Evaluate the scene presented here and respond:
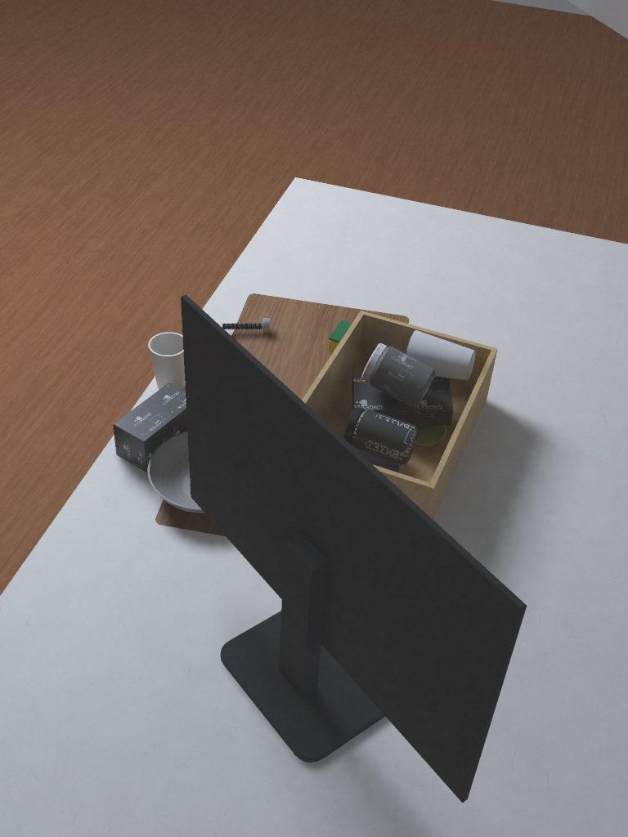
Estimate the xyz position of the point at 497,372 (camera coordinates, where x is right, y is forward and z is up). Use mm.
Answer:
(352, 1917, 89)

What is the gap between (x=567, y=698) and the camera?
1386 mm

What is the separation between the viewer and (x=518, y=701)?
137.9 centimetres

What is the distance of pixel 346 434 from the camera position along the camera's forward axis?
5.351 feet

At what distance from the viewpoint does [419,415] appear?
173.0 cm

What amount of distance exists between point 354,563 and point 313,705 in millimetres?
310

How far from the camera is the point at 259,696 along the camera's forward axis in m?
1.35

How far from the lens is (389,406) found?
172.5 centimetres

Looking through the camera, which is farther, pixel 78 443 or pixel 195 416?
pixel 78 443

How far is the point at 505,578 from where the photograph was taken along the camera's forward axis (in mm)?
1540

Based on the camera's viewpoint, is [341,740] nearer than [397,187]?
Yes

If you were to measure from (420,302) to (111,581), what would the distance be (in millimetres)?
918

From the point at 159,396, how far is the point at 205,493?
33.6cm

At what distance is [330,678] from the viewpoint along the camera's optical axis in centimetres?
138.0

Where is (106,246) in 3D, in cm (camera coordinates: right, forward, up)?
(-73.8, 356.1, 61.3)

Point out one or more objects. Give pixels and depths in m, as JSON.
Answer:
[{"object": "cup", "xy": [168, 359], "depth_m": 1.759}]

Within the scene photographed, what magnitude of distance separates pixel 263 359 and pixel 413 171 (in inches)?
94.59

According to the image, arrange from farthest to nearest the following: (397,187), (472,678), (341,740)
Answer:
(397,187)
(341,740)
(472,678)
